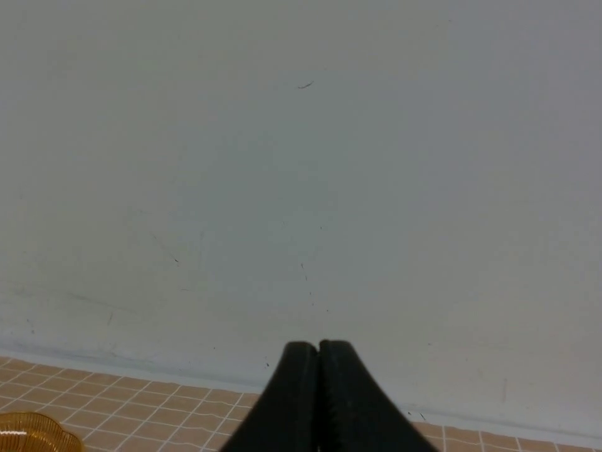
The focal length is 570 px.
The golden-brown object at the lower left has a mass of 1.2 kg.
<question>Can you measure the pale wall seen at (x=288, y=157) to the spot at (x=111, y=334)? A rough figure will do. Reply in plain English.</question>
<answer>Roughly 0.41 meters in a straight line.</answer>
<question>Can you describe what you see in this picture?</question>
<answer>A mostly bare, scuffed pale wall rises above a strip of tan tiles, with a golden-brown round-edged object at the lower left and dark gripper fingers at the bottom centre.</answer>
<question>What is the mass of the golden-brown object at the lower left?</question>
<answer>Its mass is 1.2 kg.</answer>
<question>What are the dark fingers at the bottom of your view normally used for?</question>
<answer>Gripping and holding objects</answer>
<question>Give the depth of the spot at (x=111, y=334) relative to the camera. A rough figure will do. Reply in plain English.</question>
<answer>Depth: 0.91 meters.</answer>
